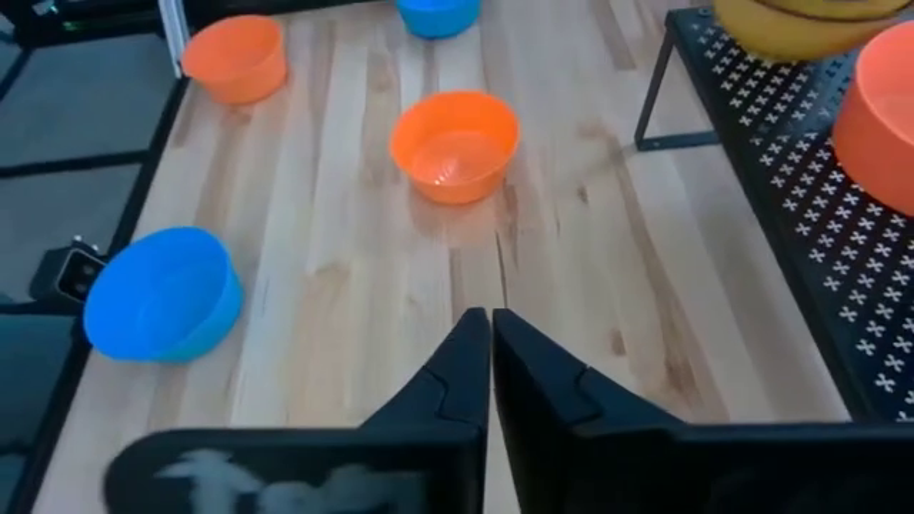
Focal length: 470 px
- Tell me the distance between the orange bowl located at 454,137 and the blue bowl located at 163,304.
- About 314 mm, straight-line.
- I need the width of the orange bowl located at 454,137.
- About 111 mm across.
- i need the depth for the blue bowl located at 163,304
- About 412 mm from the camera.
